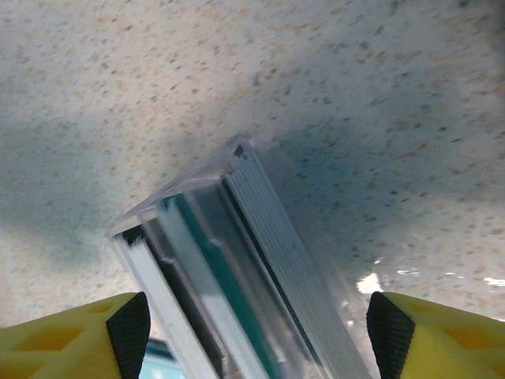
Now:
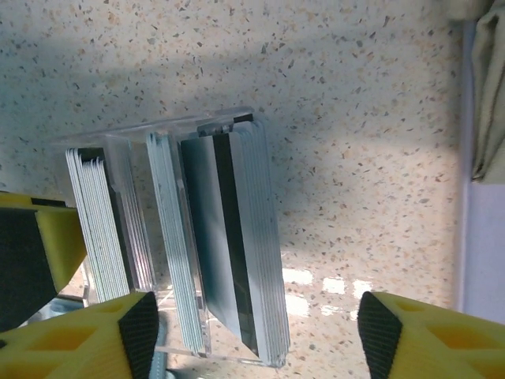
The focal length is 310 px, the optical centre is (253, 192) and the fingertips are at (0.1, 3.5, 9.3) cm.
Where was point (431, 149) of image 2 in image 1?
[493, 162]
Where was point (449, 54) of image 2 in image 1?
[497, 27]
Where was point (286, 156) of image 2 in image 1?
[303, 194]
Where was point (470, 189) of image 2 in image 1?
out of view
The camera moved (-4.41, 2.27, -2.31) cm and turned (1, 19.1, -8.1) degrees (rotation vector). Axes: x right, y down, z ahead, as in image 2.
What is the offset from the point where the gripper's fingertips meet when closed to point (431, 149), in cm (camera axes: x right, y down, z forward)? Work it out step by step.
In image 1: (493, 162)
Lens distortion: small
Without the rotation = (493, 162) rotated by (-1, -19.1, 8.1) degrees = (359, 194)
Parallax in x = 359 − 431 = -72 px
Pixels from centre = 359 − 253 = 106 px
Depth = (focal length × move right − pixels from centre × move ahead) / parallax = (310 × (-4.41) − 106 × (-2.31)) / (-72) = (-1367.1 − (-244.86)) / (-72) = -1122.24 / (-72) = 15.6 cm
Right of the camera = (x − centre x) × depth / focal length = (431 − 253) × 15.6 / 310 = 9.0 cm
Down from the camera = (y − centre y) × depth / focal length = (149 − 192) × 15.6 / 310 = -2.2 cm
Offset = (right, down, depth) − fingertips = (9.0, -2.2, 15.6) − (0.1, 3.5, 9.3) = (8.9, -5.7, 6.3) cm
Between the fingers? no
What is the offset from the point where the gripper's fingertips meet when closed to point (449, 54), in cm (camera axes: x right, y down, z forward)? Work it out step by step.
In image 1: (497, 27)
Lens distortion: small
Without the rotation = (497, 27) rotated by (-1, -19.1, 8.1) degrees = (375, 85)
Parallax in x = 375 − 449 = -74 px
Pixels from centre = 375 − 253 = 122 px
Depth = (focal length × move right − pixels from centre × move ahead) / parallax = (310 × (-4.41) − 122 × (-2.31)) / (-74) = (-1367.1 − (-281.82)) / (-74) = -1085.28 / (-74) = 14.7 cm
Right of the camera = (x − centre x) × depth / focal length = (449 − 253) × 14.7 / 310 = 9.3 cm
Down from the camera = (y − centre y) × depth / focal length = (54 − 192) × 14.7 / 310 = -6.5 cm
Offset = (right, down, depth) − fingertips = (9.3, -6.5, 14.7) − (0.1, 3.5, 9.3) = (9.2, -10.0, 5.4) cm
Between the fingers? no
